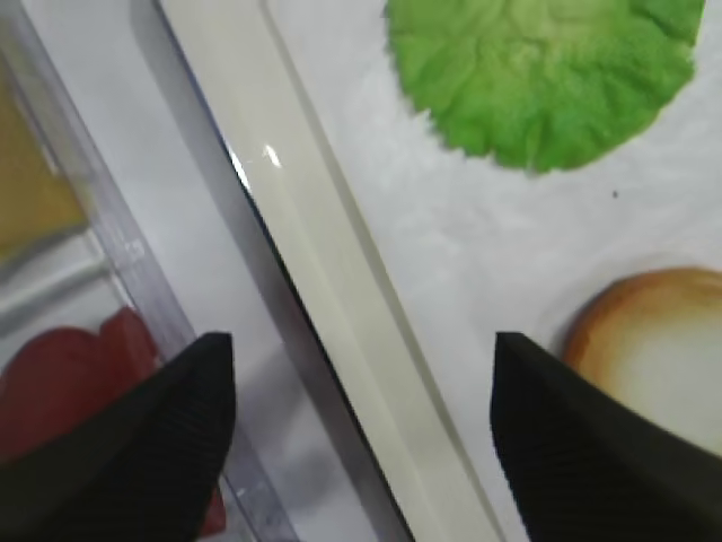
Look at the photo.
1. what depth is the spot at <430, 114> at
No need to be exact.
~8 in
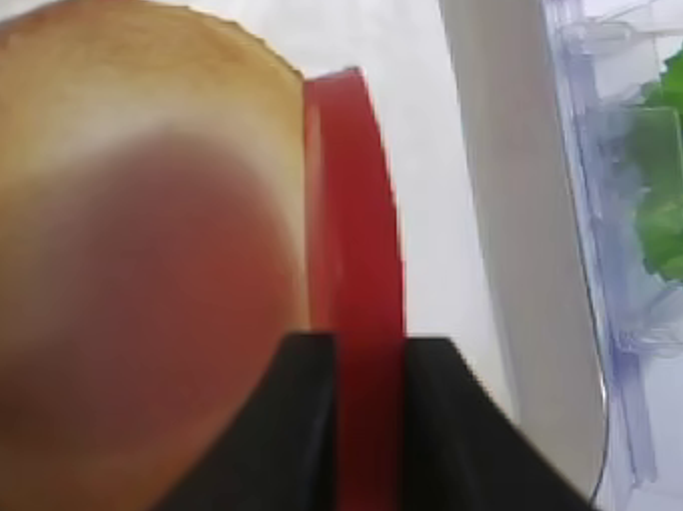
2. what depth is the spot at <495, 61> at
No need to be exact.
~10 in
